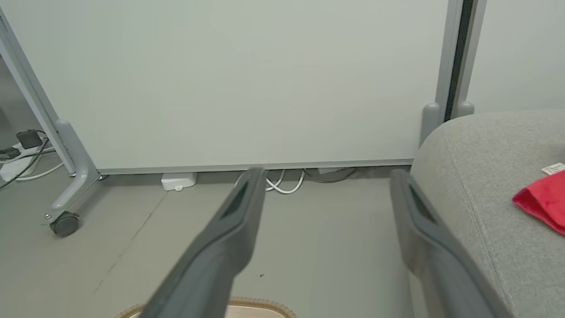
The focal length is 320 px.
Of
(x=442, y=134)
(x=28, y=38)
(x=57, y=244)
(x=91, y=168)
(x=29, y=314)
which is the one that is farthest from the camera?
(x=91, y=168)

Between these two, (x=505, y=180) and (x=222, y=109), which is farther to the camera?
(x=222, y=109)

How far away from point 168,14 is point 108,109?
31.8 centimetres

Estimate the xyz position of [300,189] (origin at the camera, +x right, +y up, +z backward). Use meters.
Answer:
(0.052, -0.087, -0.905)

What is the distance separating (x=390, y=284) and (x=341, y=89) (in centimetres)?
44.2

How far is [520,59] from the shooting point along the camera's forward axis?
0.614 m

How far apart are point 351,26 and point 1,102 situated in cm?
206.4

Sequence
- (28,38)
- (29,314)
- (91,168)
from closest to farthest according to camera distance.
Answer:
(29,314), (28,38), (91,168)

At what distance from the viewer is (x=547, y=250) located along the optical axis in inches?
8.99

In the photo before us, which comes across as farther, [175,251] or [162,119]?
[162,119]

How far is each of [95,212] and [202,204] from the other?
30.5cm

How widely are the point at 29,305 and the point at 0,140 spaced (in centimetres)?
107.1

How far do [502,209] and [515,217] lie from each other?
15 mm

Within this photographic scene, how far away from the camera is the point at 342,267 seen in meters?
0.663

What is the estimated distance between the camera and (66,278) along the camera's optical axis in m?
0.770

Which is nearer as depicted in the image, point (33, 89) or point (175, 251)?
point (175, 251)

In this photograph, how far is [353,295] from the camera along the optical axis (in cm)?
60.5

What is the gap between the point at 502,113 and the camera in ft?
1.419

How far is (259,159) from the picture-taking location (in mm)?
885

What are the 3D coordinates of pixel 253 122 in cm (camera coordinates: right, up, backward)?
(-7.1, 9.3, -82.2)

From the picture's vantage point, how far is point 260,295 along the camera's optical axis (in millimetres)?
644

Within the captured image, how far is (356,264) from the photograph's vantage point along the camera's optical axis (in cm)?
66.2

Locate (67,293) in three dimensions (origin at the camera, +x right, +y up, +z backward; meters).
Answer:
(-0.463, -0.291, -0.733)
